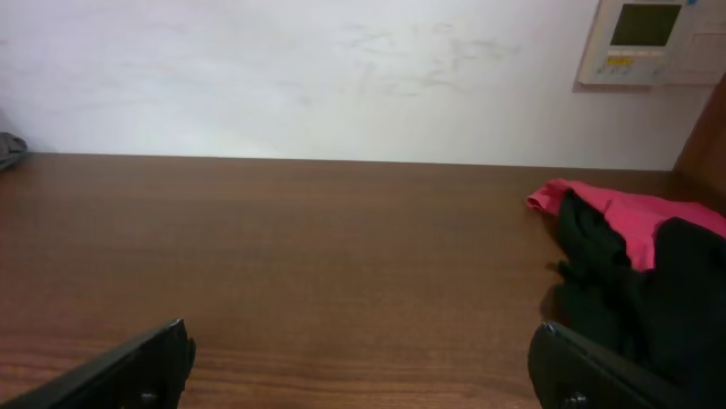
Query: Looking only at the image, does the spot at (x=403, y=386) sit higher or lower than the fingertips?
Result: lower
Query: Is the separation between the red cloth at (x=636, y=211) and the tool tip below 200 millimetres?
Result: nope
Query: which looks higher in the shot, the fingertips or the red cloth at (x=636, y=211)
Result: the red cloth at (x=636, y=211)
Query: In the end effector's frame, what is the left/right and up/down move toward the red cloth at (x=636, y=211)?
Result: right: 304 millimetres, then down: 104 millimetres
